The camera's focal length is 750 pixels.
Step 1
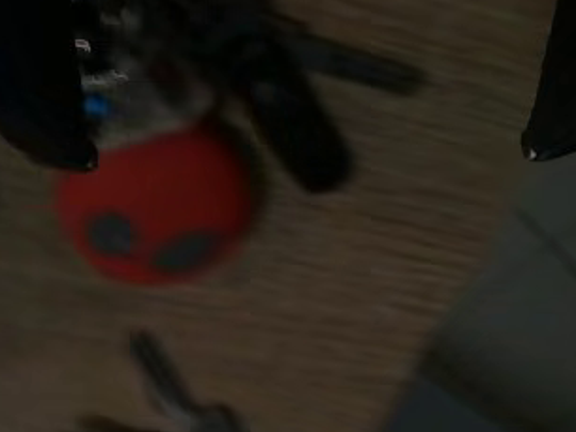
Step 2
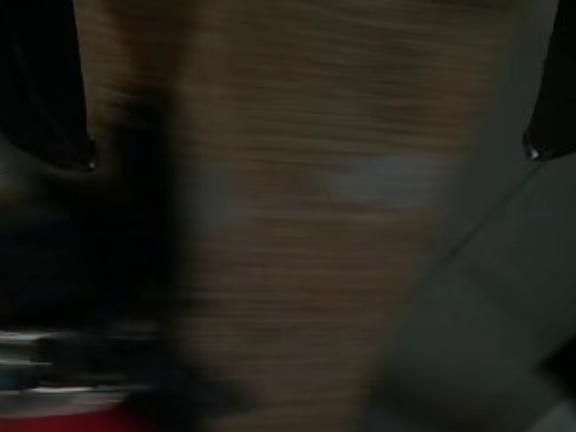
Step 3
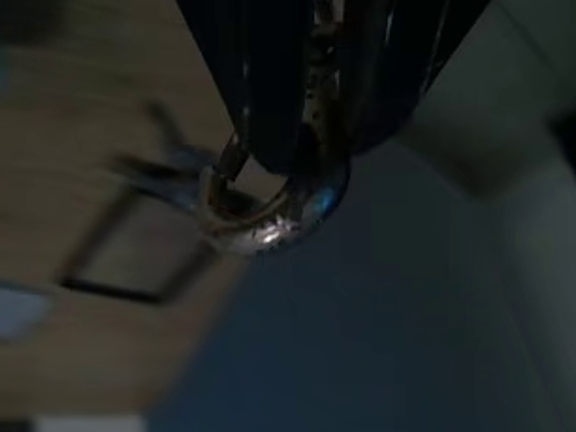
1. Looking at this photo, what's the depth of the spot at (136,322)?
Roughly 445 mm
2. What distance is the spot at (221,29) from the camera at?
Roughly 79 mm
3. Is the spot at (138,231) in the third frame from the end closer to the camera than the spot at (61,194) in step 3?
Yes
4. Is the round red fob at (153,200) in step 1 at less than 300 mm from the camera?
Yes
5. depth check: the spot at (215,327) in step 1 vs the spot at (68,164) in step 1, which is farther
The spot at (215,327) in step 1
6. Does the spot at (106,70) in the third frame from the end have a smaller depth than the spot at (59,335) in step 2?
Yes
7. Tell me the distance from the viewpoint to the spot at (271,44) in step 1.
Roughly 143 mm
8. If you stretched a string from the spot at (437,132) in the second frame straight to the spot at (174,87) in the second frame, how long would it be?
Roughly 59 mm
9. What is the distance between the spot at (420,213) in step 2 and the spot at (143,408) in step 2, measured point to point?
Roughly 80 mm
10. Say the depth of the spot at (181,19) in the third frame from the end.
Roughly 137 mm
